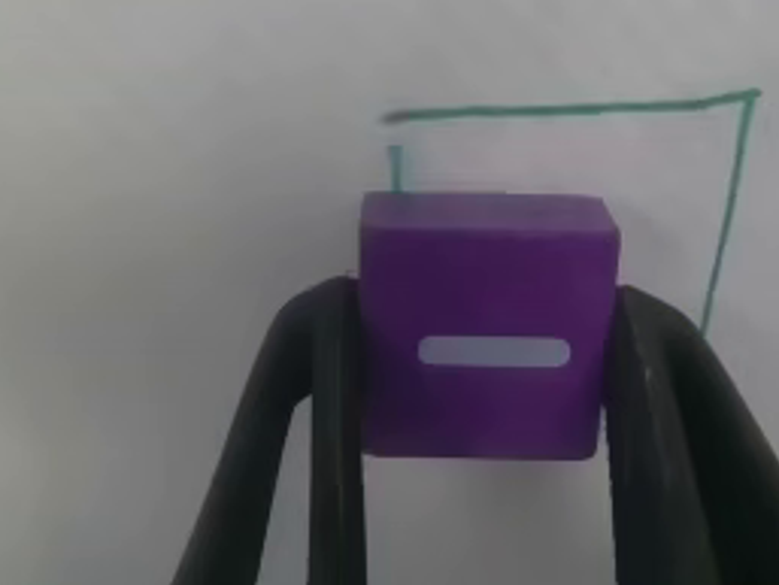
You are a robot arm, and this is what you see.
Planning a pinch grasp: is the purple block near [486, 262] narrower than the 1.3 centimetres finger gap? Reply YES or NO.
NO
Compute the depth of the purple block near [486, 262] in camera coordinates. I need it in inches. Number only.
4.5
